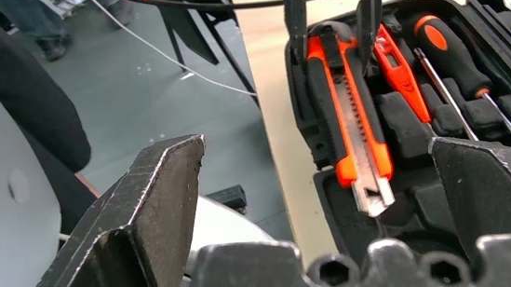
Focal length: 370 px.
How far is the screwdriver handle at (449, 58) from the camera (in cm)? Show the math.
Actual size ≈ 2.4 cm
Edges: (437, 68), (465, 46)
Size in the image = √((465 − 437)² + (68 − 46)²) = 36 px
Depth = focal length × actual size / size in the image = 370 × 2.4 / 36 = 24.7 cm
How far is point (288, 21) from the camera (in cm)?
25.0
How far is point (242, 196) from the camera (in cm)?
96.1
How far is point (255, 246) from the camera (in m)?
0.054
